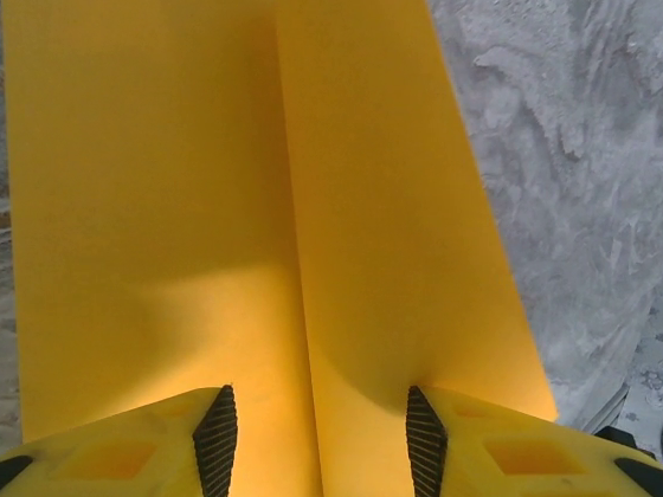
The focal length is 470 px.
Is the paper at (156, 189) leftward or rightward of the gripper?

left

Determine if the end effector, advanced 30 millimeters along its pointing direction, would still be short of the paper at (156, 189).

no

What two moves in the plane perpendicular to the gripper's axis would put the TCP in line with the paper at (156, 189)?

left: 31 millimeters, then up: 42 millimeters

